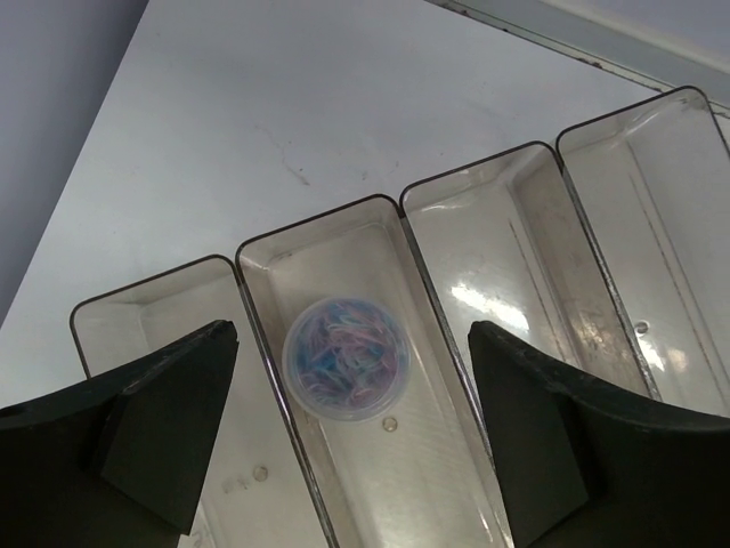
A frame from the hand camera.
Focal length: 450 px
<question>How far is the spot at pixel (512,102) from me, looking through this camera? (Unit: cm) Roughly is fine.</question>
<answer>27</answer>
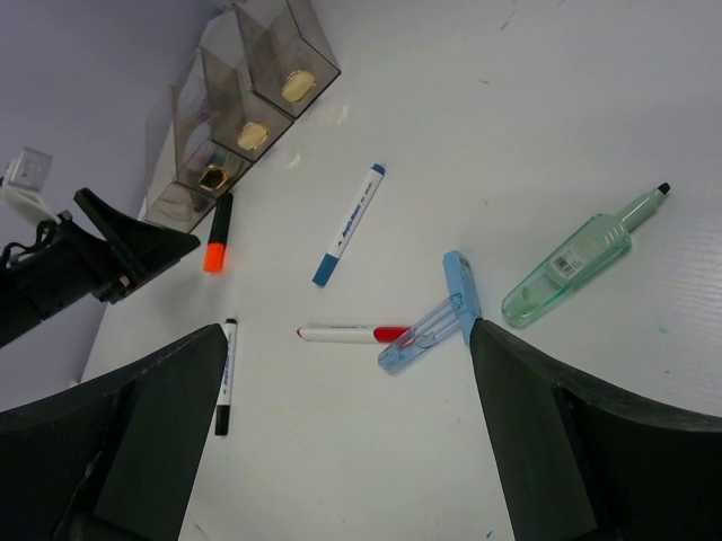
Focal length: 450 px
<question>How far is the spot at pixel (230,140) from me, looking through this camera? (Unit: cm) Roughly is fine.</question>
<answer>52</answer>
